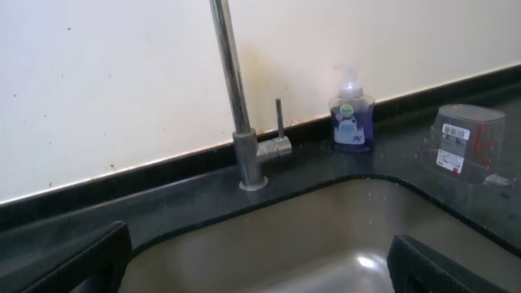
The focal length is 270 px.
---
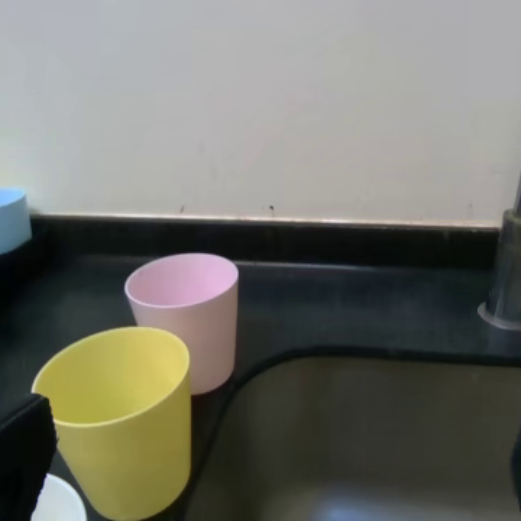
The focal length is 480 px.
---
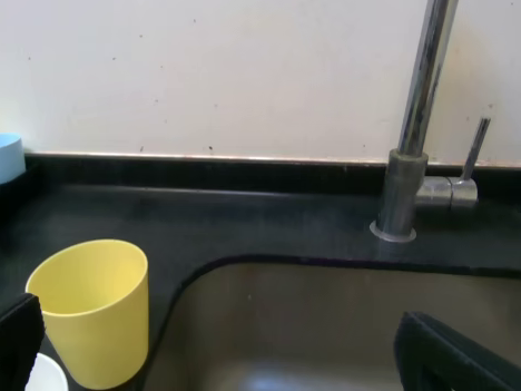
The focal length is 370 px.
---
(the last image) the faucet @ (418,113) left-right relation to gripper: right
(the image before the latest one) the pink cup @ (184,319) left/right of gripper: left
